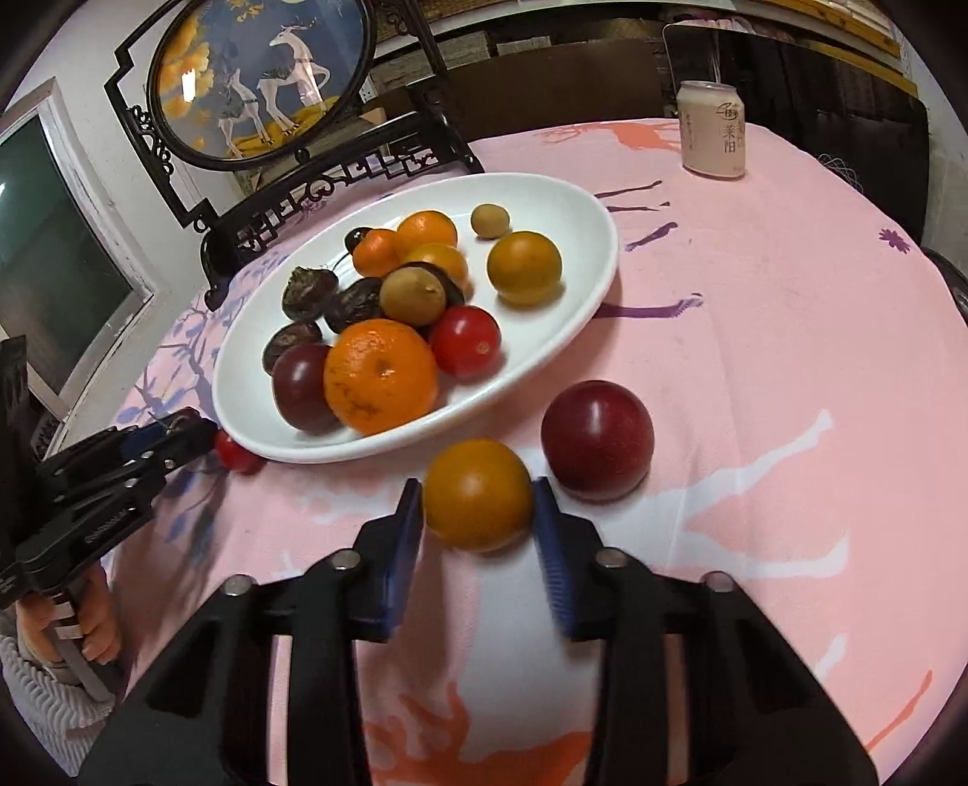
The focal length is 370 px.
(1) Can you tell me whether the plate or the yellow-orange tomato is closer to the camera?
Solution: The yellow-orange tomato.
(2) Can you measure the yellow-orange tomato @ (x=478, y=494) to the plate @ (x=563, y=206)? Measure in inches. A rough figure will do.
Solution: 7 inches.
(3) Give the depth of the dark red plum relative to the camera. Measure in inches. A rough figure will do.
Solution: 4 inches.
